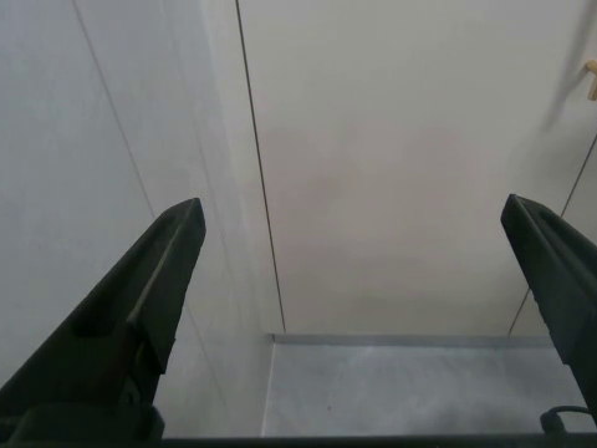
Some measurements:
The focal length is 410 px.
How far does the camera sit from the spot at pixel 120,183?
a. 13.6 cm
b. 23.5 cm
b
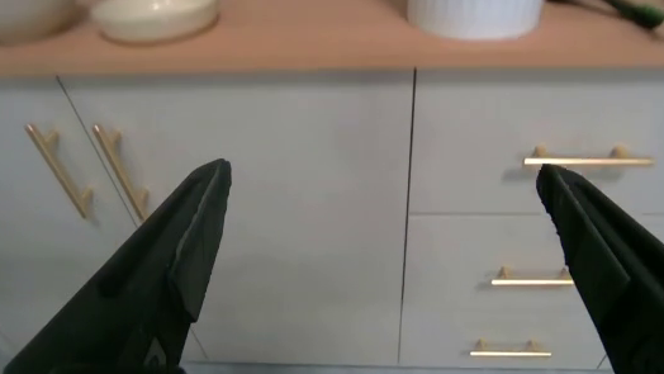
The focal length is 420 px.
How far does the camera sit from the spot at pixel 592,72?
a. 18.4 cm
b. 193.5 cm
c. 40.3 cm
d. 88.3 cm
c
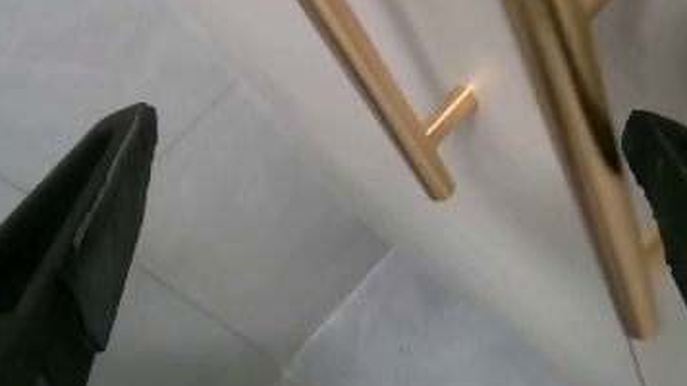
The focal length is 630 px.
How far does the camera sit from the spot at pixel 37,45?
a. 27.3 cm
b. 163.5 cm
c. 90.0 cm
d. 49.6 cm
d
